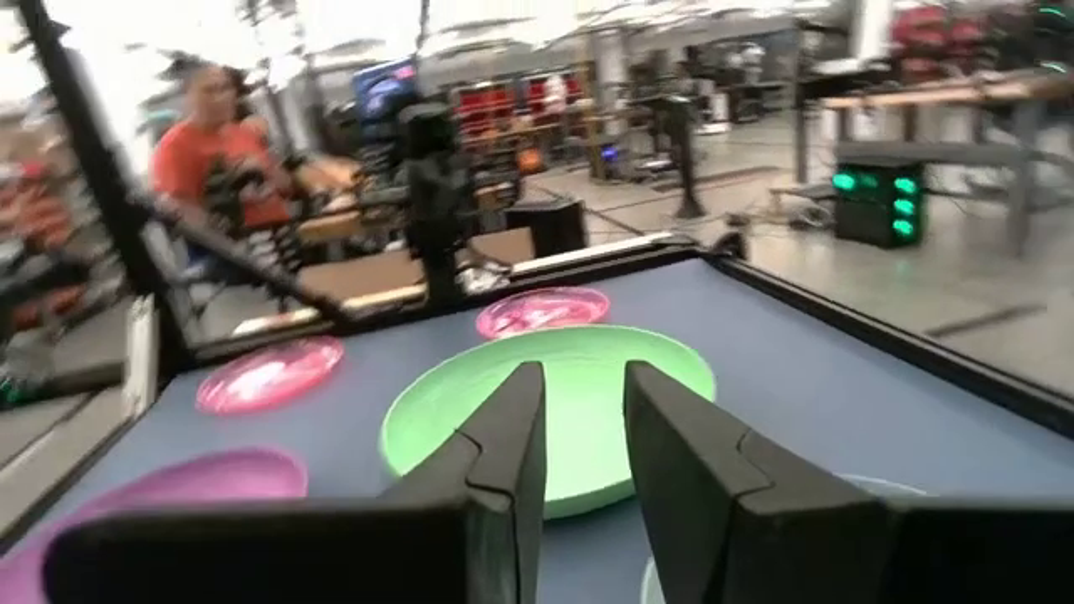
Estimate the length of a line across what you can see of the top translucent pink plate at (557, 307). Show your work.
Real size ≈ 16.8 cm
Edges: (477, 320), (608, 299)
Size in pixels = √((608 - 477)² + (320 - 299)²) = 133 px
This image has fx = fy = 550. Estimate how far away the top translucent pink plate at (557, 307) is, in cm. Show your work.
Depth = focal length · real size / size in pixels = 550 · 16.8 / 133 = 69.5 cm
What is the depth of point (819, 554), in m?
0.046
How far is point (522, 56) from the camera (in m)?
4.539
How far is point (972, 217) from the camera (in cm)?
346.2
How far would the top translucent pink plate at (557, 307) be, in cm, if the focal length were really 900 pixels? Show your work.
Depth = focal length · real size / size in pixels = 900 · 16.8 / 133 = 113.7 cm
